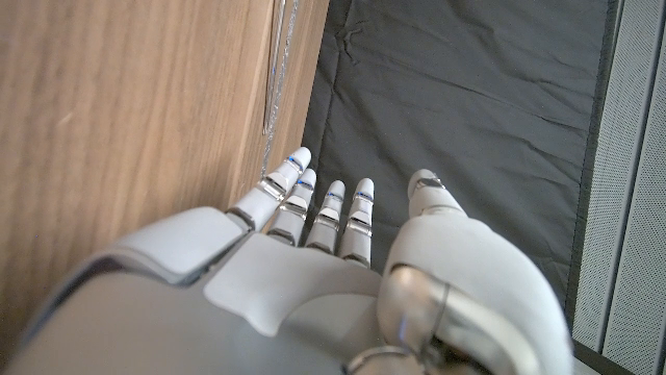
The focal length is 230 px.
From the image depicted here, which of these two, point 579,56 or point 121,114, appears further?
point 579,56

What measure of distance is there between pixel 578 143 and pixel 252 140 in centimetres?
88.4

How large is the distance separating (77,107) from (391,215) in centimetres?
56.0

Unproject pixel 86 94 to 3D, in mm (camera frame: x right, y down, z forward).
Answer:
(-90, -34, 83)

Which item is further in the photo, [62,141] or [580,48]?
[580,48]

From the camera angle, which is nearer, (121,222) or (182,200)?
(121,222)

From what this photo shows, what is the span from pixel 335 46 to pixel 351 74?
7.4cm

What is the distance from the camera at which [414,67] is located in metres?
0.60

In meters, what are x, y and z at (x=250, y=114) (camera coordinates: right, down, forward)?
(-0.086, -0.074, 0.228)

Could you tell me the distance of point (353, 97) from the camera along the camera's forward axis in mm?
579

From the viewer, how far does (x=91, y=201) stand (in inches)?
3.63

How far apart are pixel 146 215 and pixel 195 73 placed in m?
0.08

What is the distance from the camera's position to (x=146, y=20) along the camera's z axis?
10.0cm

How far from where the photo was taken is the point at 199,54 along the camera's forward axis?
137mm

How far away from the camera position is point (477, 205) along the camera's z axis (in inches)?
24.18

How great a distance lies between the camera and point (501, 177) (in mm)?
625

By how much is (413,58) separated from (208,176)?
1.992 ft

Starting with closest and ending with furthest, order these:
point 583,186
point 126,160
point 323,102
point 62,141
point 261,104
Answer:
1. point 62,141
2. point 126,160
3. point 261,104
4. point 323,102
5. point 583,186

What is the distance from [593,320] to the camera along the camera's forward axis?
1142 mm

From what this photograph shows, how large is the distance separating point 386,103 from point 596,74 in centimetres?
64.5

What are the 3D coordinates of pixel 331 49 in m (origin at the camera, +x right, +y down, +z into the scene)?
(-0.015, -0.335, 0.574)

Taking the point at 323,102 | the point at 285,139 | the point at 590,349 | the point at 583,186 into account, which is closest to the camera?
the point at 285,139

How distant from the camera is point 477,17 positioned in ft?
2.06
